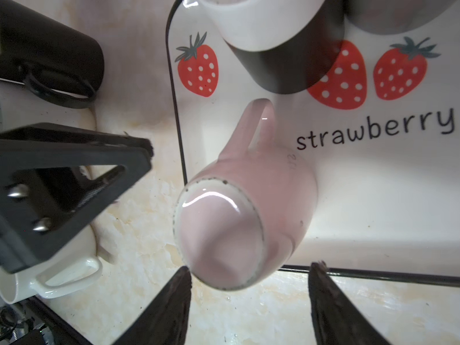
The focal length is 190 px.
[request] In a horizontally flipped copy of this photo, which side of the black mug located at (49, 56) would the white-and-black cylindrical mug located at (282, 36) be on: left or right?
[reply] left
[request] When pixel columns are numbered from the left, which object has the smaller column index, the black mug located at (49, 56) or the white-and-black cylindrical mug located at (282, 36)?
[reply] the black mug
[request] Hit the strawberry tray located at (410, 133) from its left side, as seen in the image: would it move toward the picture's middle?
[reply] no
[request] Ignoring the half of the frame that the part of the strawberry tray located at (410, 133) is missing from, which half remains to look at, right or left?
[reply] right
